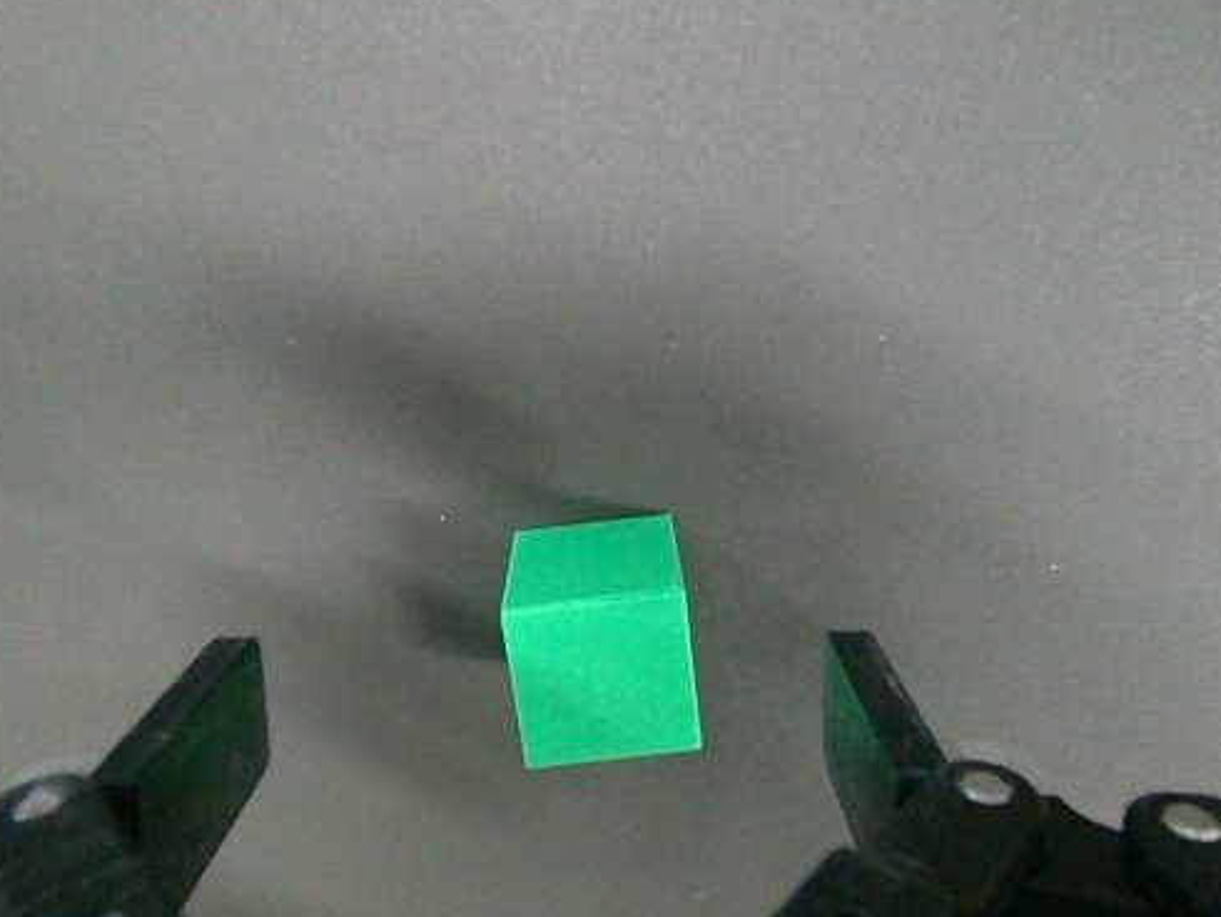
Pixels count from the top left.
The width across the green cube works out to 0.033 m.
The green cube sits 0.174 m from the camera.
